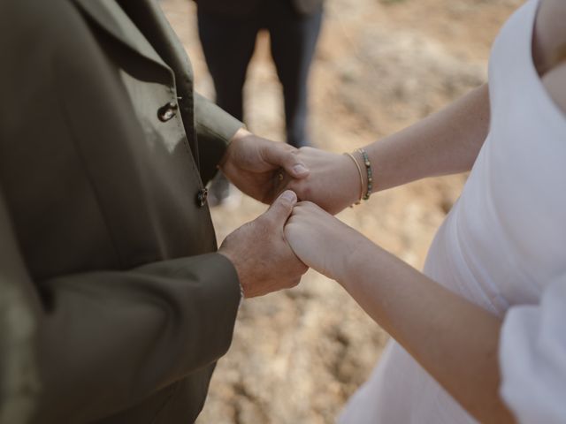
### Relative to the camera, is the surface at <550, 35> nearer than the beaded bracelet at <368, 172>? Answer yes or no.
Yes

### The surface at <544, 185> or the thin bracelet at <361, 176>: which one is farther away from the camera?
The thin bracelet at <361, 176>

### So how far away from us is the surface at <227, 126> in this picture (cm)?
103.0 centimetres

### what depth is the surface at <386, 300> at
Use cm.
78.4 centimetres

